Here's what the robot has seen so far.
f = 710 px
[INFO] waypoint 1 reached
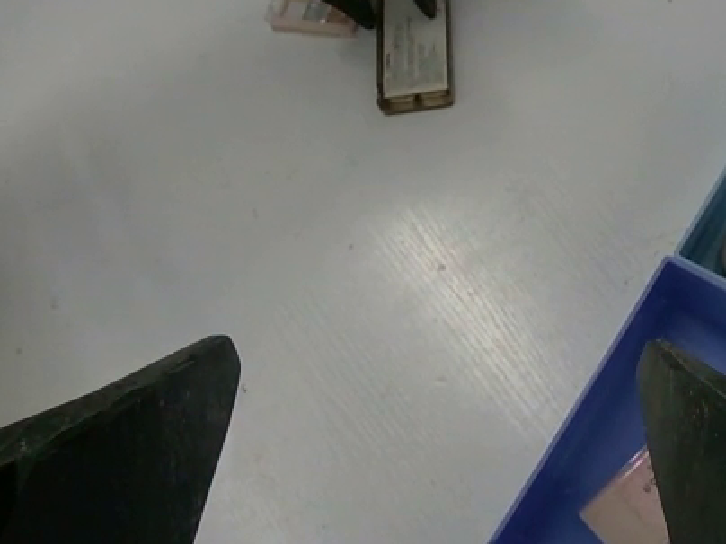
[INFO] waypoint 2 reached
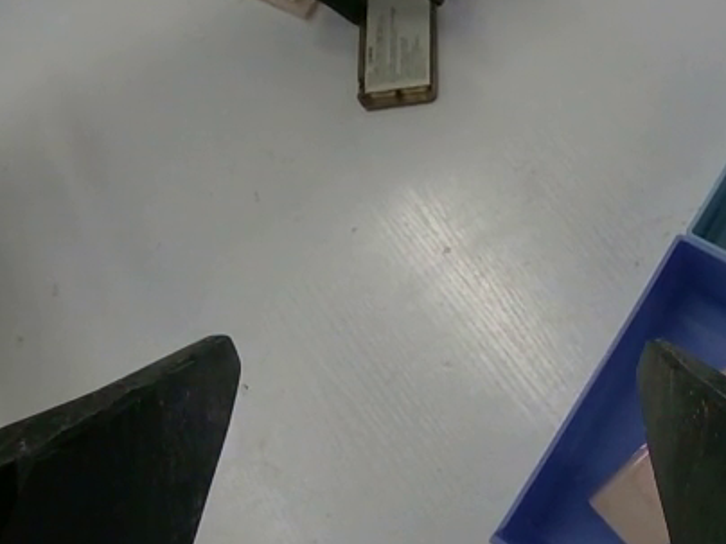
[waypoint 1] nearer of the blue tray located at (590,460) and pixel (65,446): pixel (65,446)
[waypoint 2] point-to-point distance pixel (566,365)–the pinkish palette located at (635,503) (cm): 8.2
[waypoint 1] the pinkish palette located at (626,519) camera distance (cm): 35.0
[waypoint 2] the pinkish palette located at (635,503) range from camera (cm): 34.0
